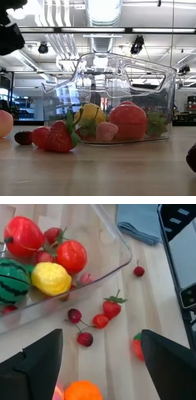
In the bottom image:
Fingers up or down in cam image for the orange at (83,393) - down
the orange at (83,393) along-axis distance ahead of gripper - 0.07m
